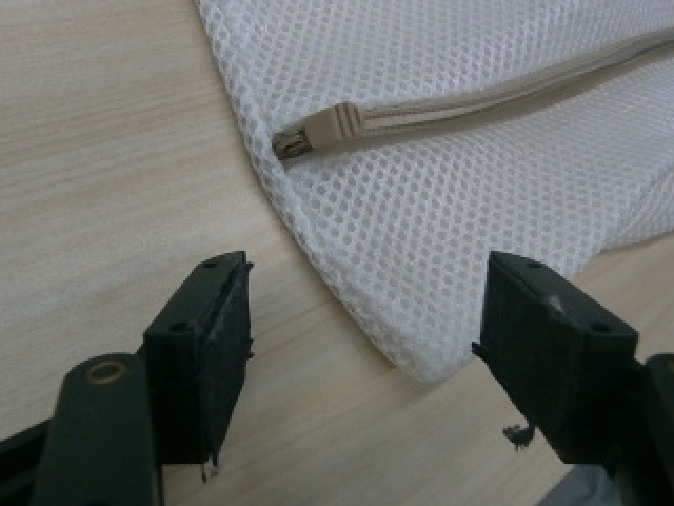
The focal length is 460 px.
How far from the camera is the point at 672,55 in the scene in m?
0.226

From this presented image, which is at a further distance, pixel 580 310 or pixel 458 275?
pixel 458 275

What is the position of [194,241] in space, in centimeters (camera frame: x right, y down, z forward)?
(-3.9, -0.3, 12.4)

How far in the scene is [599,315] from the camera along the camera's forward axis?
0.232 ft

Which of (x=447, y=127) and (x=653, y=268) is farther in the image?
(x=653, y=268)

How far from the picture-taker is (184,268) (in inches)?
4.74

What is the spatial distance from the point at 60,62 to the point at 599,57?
0.207 m

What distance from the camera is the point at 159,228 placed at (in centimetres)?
12.1

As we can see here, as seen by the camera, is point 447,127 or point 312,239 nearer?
point 312,239

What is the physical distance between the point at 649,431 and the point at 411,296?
0.271ft

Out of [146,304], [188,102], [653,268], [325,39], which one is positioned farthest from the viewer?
[653,268]

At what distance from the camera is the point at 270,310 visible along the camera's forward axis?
12.5 cm

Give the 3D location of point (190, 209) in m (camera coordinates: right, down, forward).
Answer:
(-0.041, -0.012, 0.126)

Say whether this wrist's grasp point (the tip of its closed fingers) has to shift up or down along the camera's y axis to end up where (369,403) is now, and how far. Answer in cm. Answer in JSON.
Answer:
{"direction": "down", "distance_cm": 3.4}

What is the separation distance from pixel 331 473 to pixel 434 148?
0.350ft

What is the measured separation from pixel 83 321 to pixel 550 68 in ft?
0.629

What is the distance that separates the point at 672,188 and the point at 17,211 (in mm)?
237

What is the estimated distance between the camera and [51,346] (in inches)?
4.11

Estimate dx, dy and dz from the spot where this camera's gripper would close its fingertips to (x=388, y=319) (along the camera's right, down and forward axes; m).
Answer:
(0.007, 0.012, 0.019)

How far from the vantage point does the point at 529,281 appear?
0.081m

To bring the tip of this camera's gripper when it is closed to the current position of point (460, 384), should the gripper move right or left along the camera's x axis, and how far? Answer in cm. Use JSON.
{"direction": "right", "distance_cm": 2.9}

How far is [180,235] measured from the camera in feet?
0.402

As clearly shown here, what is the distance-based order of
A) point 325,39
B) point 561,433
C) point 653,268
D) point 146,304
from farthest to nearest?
point 653,268 > point 325,39 > point 146,304 > point 561,433

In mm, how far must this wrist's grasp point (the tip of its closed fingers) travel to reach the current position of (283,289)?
27

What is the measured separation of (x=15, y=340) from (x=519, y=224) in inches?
6.00

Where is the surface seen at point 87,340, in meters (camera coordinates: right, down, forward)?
(-0.059, 0.021, 0.107)

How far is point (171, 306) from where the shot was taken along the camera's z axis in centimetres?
7.3
